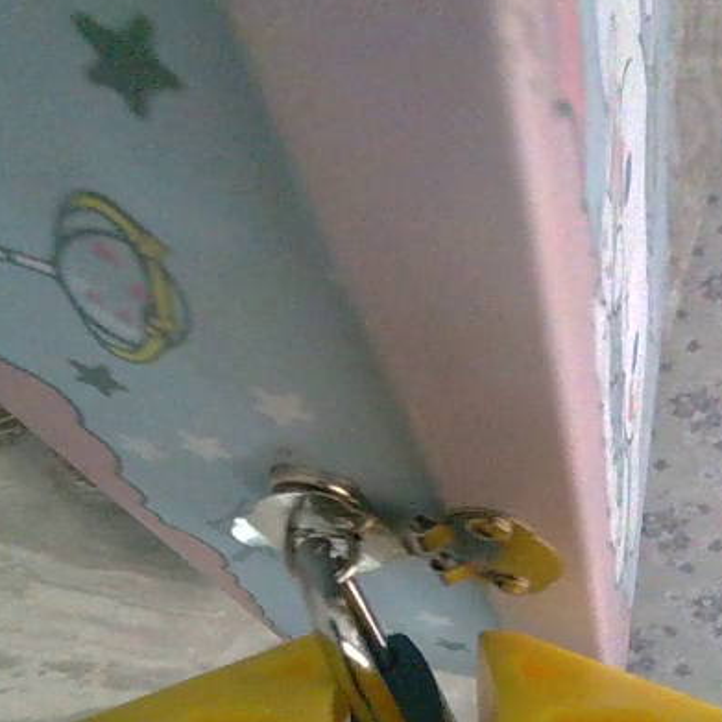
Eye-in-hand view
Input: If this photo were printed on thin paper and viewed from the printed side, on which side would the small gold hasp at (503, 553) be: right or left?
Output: Right.
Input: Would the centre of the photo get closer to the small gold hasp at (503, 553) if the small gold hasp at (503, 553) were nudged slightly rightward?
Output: No.
